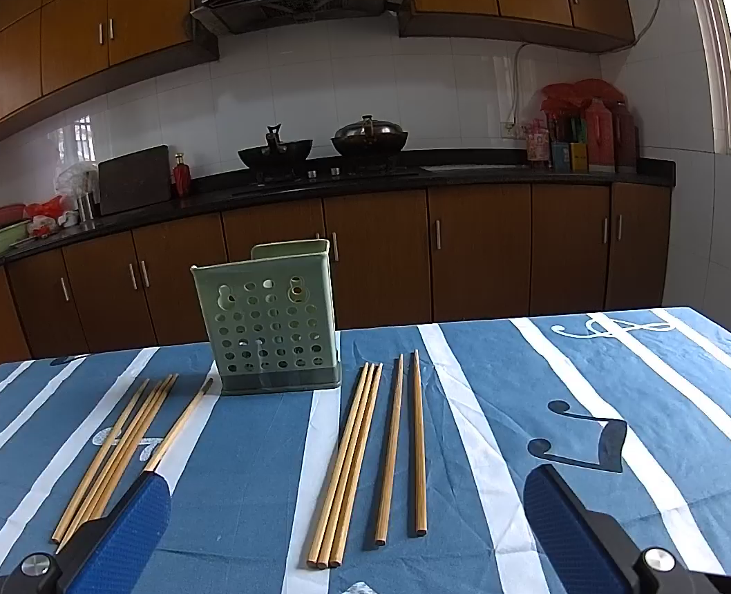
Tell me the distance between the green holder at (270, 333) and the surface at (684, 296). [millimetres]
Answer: 1846
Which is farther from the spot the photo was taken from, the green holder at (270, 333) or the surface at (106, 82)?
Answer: surface at (106, 82)
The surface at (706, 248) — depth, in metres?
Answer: 1.322
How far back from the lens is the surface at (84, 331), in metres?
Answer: 1.549
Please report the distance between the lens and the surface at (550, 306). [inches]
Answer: 64.4
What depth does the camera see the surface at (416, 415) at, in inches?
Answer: 14.1
